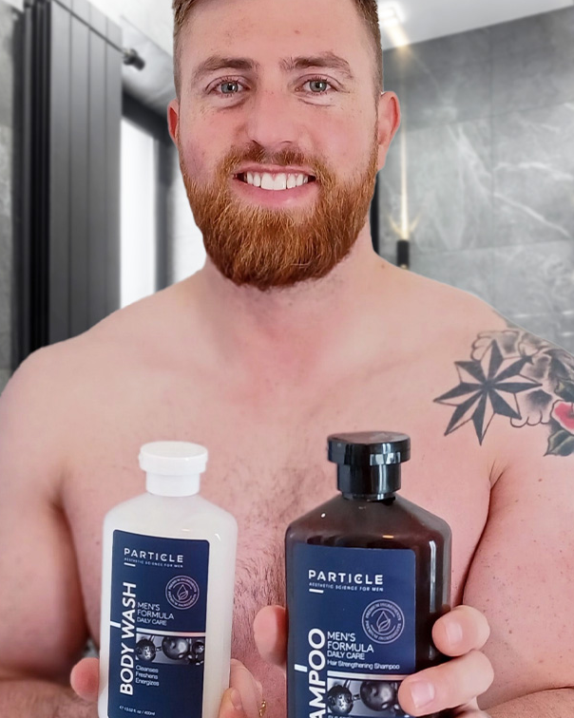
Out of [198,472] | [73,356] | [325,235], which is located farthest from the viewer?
[73,356]

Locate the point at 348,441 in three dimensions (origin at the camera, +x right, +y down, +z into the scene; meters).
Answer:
(0.04, 0.05, 0.42)

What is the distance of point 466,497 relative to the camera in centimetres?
57

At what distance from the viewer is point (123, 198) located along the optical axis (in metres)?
1.10

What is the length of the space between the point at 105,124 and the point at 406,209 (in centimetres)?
63

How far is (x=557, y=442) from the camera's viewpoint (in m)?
0.58

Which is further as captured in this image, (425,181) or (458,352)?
(425,181)

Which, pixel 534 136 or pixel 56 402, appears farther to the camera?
pixel 534 136

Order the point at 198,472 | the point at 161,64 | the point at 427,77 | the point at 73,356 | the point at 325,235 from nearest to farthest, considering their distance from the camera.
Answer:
the point at 198,472, the point at 325,235, the point at 73,356, the point at 161,64, the point at 427,77

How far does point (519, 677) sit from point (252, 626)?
22 cm

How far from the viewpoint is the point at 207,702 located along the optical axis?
17.8 inches

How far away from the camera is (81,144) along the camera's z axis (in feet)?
3.75

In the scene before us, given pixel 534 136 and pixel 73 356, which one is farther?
pixel 534 136

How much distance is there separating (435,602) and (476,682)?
0.18 ft

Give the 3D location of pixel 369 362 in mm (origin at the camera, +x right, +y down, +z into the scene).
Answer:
(79, 3, 647)

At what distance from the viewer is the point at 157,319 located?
733mm

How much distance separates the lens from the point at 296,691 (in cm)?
41

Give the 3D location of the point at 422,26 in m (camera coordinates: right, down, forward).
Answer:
(0.26, -0.64, 1.30)

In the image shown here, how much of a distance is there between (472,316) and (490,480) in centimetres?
19

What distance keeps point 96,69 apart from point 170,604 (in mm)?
1011

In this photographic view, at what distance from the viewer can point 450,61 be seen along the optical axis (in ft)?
4.48

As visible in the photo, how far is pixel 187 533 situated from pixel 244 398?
8.9 inches

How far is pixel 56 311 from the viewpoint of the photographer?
1124 millimetres
